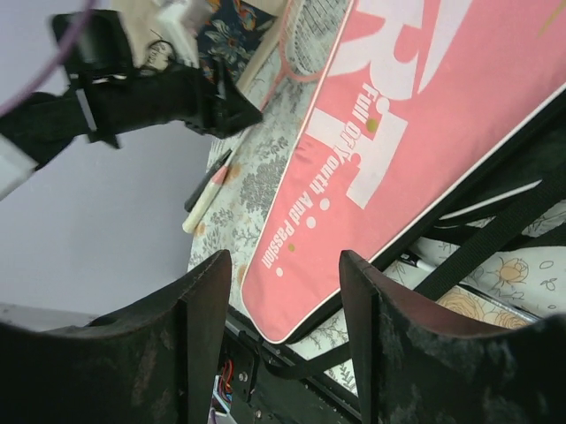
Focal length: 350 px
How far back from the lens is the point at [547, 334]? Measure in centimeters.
Estimated at 3.6 centimeters.

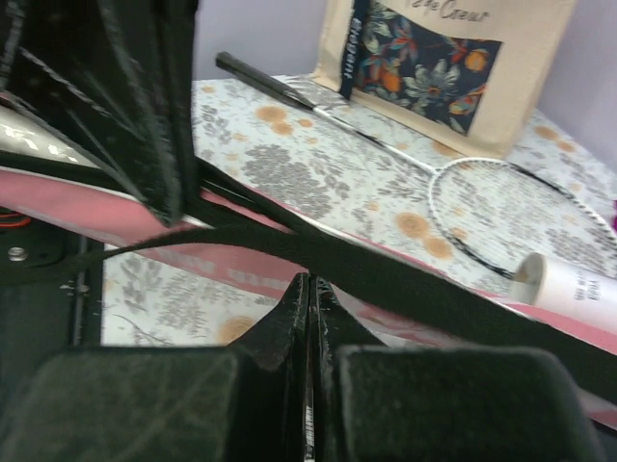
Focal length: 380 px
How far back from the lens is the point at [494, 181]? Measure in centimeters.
Estimated at 51.6 centimeters.

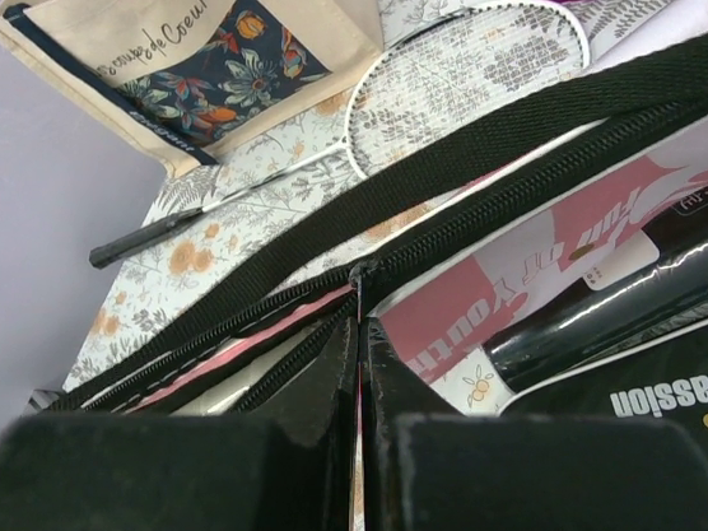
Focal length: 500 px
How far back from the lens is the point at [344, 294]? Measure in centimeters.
Estimated at 15.1 centimeters.

